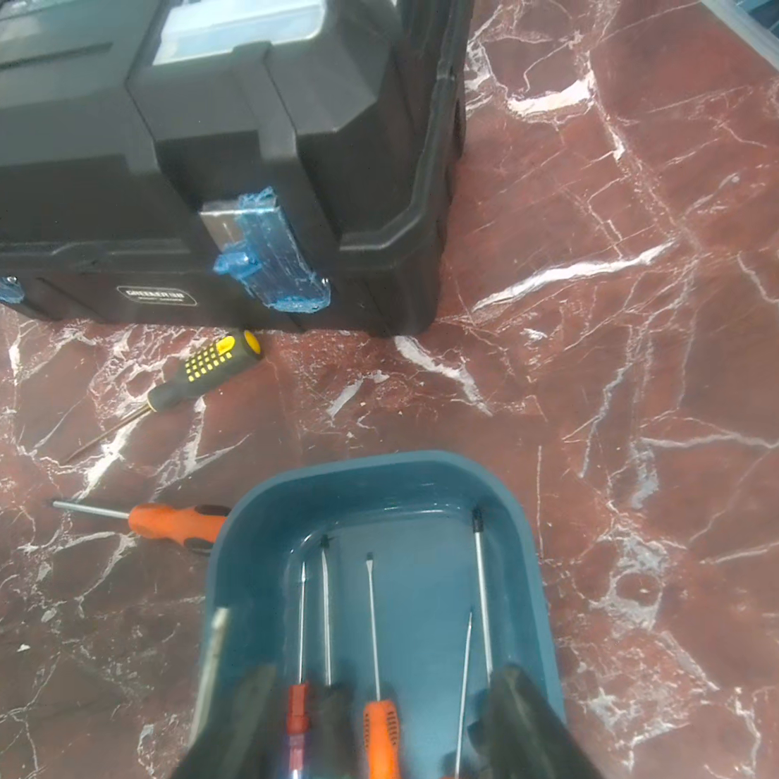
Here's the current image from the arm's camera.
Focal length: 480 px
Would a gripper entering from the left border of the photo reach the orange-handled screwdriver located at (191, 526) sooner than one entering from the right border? Yes.
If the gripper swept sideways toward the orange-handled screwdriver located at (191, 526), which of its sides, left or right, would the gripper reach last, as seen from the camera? Left.
